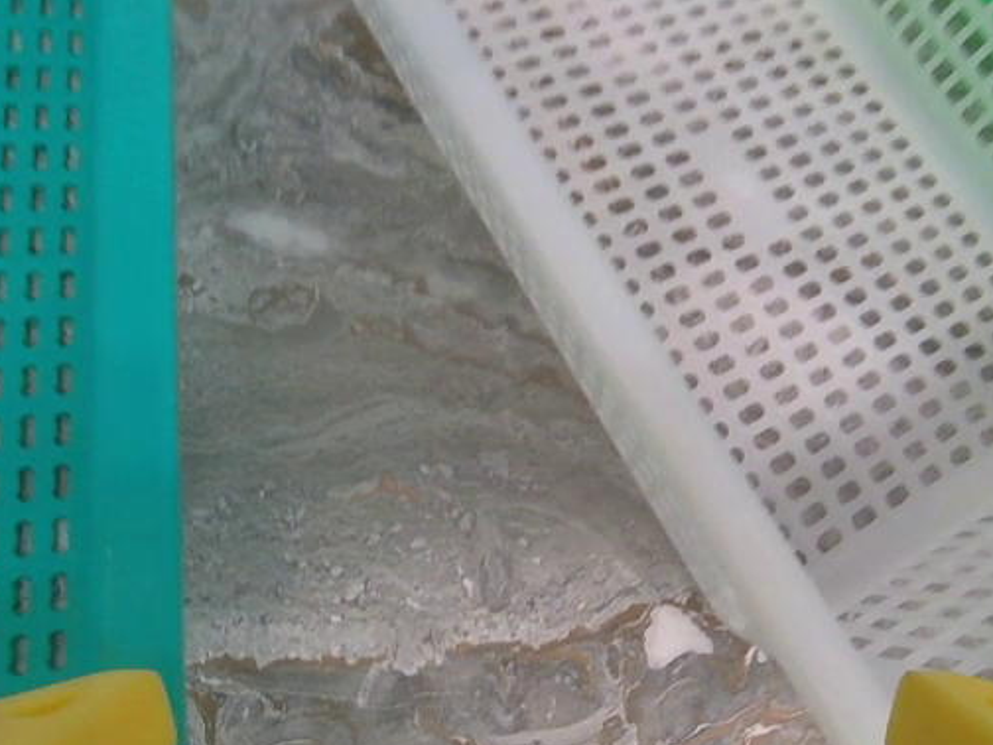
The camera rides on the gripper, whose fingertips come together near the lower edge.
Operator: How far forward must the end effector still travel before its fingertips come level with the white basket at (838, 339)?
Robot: 7.5 inches
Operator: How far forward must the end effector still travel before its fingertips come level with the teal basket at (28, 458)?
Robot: 4.6 inches
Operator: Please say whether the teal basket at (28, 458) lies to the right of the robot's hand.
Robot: No
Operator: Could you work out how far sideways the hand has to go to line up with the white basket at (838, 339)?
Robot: 4.3 inches to the right
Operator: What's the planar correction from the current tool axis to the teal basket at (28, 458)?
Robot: 5.5 inches to the left; 1.1 inches down
